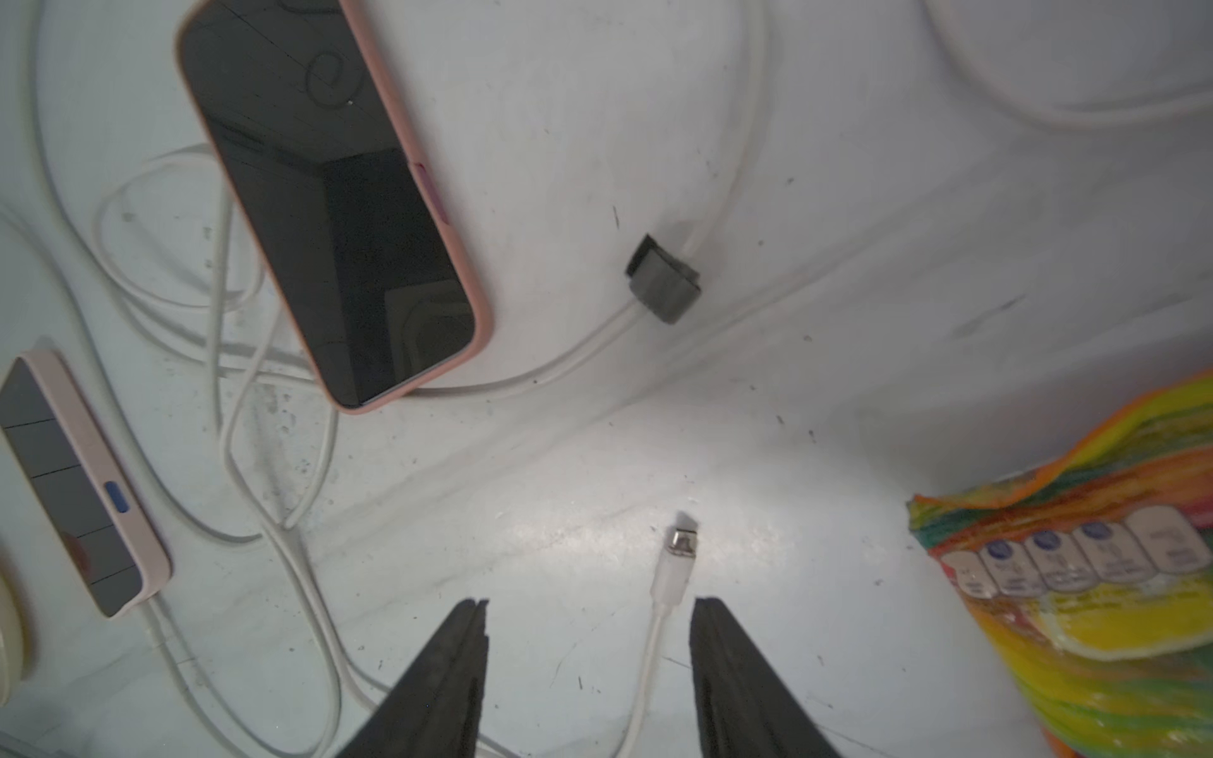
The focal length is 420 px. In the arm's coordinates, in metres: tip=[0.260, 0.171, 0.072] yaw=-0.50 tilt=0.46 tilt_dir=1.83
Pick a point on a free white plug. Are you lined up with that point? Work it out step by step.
Free white plug: pixel (676, 565)
Where the gripper would land: (645, 513)
Gap right in the picture ≈ 0.012 m
Gap up in the picture ≈ -0.015 m
Picture right, in the arm's axes = (cos(yaw), sin(yaw)) = (cos(-0.50), sin(-0.50)) = (0.878, -0.479)
Picture up, in the arm's axes = (-sin(yaw), cos(yaw)) = (0.479, 0.878)
Move = gap right * picture right + gap up * picture up = 0.012 * (0.878, -0.479) + (-0.015) * (0.479, 0.878) = (0.003, -0.019) m
Target = tip + move = (0.260, 0.171) + (0.003, -0.019) = (0.263, 0.152) m
Length of the move = sqrt(0.003^2 + (-0.019)^2) = 0.019 m
Lined up (within 0.02 m)? 0.019 < 0.02, so yes
